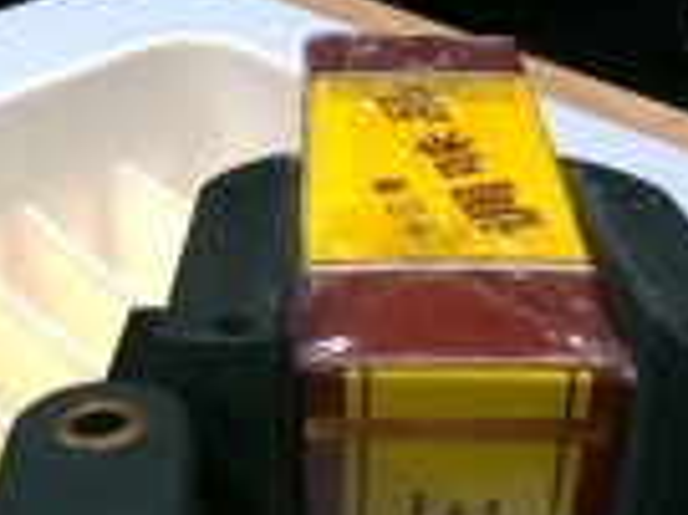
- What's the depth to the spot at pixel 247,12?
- around 0.563 m
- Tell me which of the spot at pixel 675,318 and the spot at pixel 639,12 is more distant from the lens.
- the spot at pixel 639,12
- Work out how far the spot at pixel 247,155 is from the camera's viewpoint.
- around 0.328 m
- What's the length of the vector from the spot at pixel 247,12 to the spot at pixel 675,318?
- around 0.508 m
